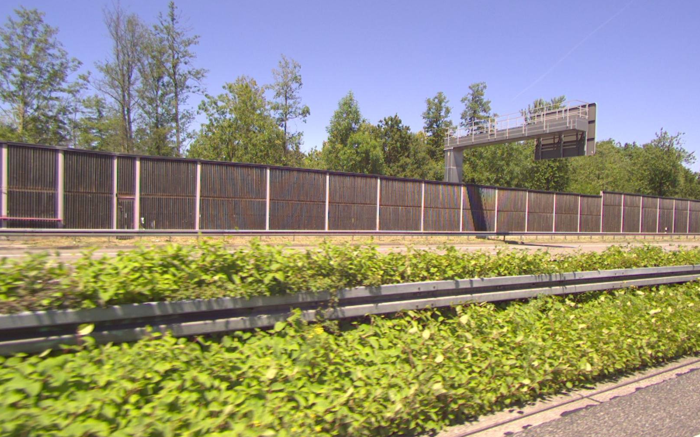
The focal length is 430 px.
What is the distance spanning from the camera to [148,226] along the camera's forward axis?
71.4ft

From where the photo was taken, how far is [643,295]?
6.83 m

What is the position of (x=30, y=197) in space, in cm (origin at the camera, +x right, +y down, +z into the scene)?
(-1424, -91, 1863)

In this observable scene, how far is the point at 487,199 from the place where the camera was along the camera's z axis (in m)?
35.3

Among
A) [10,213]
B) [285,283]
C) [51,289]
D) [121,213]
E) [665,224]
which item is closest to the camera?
[51,289]

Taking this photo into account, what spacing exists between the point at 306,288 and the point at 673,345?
434 cm

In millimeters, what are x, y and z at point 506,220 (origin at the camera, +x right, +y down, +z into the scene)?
(13337, 122, 36625)

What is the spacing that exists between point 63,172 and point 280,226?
11.3 meters

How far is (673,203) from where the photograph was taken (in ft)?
176

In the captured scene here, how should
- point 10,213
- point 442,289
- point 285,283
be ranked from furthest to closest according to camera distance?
point 10,213 > point 442,289 > point 285,283

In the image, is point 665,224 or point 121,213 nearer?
point 121,213

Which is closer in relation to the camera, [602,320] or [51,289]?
[51,289]

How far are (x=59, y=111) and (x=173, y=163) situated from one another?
839cm

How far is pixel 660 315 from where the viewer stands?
5.50 meters

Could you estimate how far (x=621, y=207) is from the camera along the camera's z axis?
4671cm

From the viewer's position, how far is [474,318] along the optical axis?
4.53 meters

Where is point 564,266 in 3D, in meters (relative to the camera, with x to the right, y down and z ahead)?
(3.06, 0.66, 6.16)

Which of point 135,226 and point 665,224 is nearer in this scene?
point 135,226

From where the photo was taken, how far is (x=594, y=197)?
43.9 meters

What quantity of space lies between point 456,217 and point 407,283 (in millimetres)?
29915

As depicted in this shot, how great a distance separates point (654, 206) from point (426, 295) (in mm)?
57704

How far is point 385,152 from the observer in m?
48.3

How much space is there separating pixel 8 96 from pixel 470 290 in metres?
29.2
